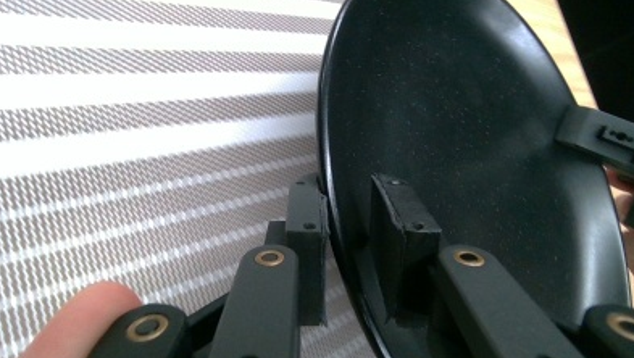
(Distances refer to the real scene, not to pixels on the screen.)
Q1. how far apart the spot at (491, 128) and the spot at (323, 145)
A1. approx 140 mm

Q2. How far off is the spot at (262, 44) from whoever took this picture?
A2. 175 mm.

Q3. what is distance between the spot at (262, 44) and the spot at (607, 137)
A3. The distance is about 196 mm.

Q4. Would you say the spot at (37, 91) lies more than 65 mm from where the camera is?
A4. yes

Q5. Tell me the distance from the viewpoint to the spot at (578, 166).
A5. Its depth is about 205 mm.

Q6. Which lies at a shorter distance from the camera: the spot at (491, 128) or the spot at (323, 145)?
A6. The spot at (323, 145) is closer to the camera.

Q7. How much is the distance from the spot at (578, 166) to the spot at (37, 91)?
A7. ~264 mm

